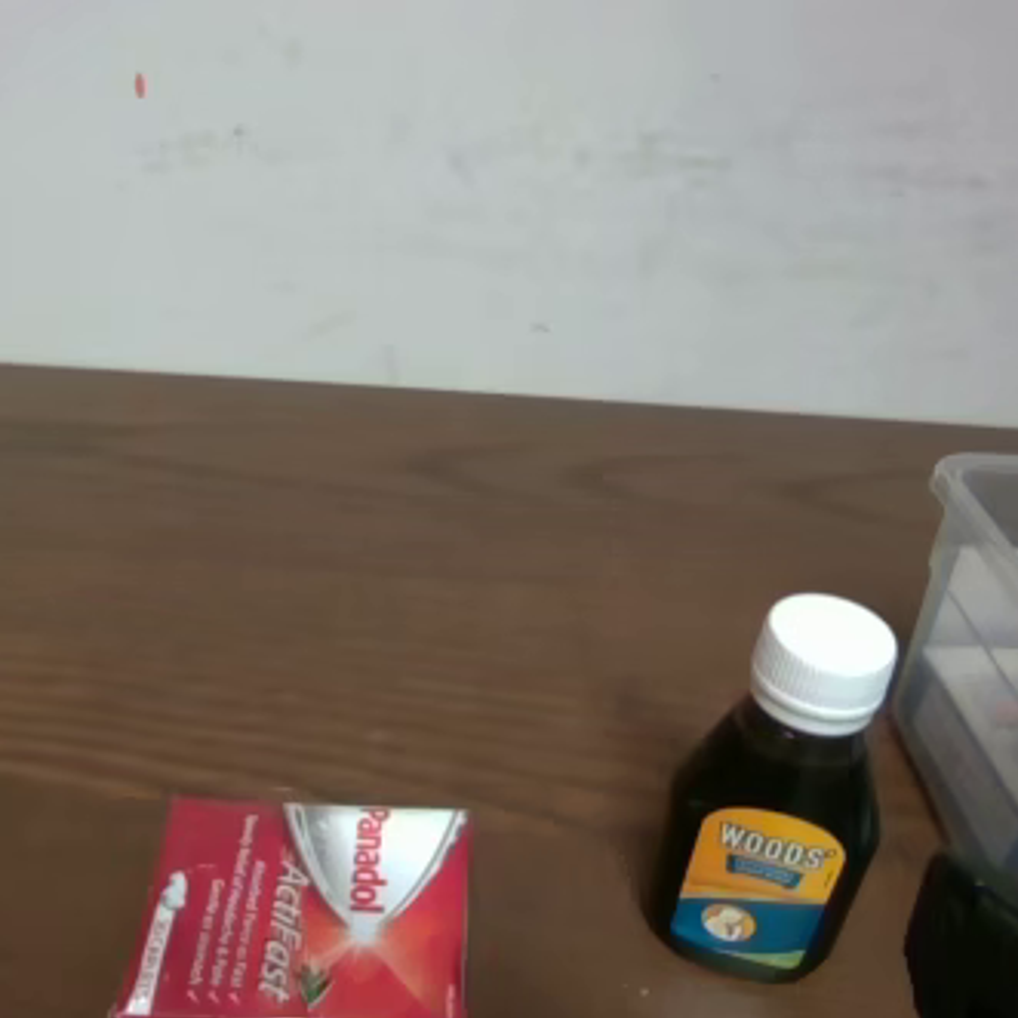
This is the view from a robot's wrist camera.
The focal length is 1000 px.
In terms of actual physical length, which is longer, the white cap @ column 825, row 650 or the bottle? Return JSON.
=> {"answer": "bottle"}
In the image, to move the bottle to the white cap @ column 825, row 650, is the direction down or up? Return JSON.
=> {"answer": "up"}
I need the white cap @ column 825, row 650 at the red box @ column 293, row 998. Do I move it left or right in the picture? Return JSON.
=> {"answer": "left"}
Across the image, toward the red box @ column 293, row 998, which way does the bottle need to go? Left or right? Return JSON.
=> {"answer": "left"}
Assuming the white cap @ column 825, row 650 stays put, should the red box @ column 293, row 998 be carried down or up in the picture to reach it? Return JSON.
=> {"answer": "up"}
